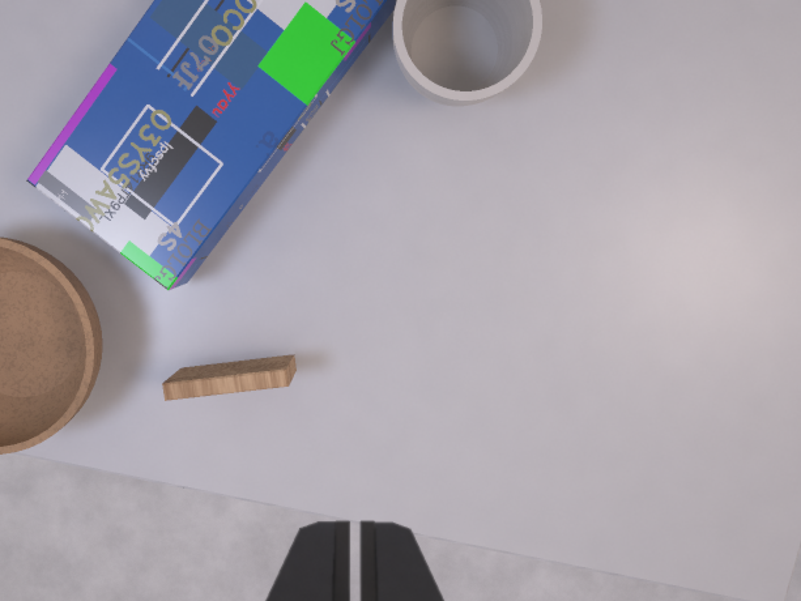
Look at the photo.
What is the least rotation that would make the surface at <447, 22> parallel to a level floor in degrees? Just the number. 0
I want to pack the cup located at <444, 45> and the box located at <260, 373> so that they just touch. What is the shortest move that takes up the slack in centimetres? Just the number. 13.2
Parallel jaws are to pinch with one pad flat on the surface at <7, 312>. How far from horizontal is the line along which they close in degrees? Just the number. 90
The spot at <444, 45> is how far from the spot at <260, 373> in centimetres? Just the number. 17.1
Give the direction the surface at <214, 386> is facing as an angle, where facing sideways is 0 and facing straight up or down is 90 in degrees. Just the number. 89
